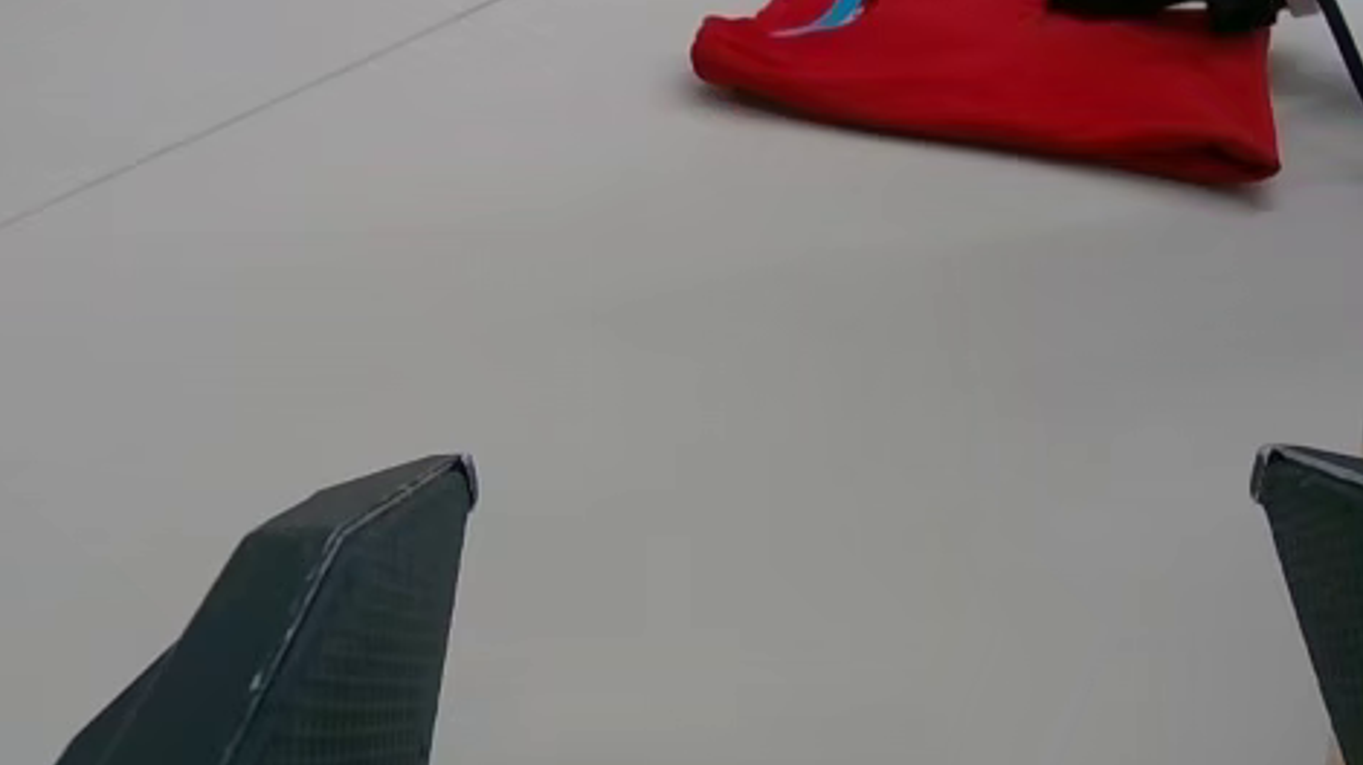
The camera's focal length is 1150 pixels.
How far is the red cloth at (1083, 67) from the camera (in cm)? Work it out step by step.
Real size ≈ 20.9 cm
Endpoints: (761, 13), (1267, 98)
Size in the image = √((1267 - 761)² + (98 - 13)²) = 513 px
Distance from the camera = focal length × real size / size in the image = 1150 × 20.9 / 513 = 46.9 cm
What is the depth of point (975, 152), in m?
0.42
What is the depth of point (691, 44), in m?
0.50
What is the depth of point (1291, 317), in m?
0.34
